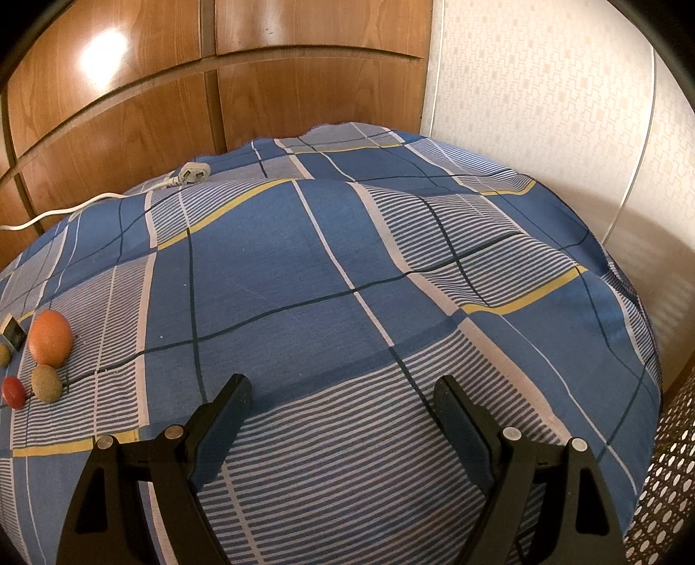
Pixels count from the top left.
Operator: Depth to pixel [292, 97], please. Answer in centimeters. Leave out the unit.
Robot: 32.5
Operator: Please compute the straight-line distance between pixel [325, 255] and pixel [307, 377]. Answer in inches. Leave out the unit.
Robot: 3.4
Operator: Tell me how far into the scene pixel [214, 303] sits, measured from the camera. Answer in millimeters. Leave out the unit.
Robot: 148
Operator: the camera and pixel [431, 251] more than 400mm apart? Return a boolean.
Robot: false
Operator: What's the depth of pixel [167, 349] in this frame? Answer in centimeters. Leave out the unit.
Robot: 12.5
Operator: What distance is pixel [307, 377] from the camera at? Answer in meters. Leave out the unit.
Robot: 0.120
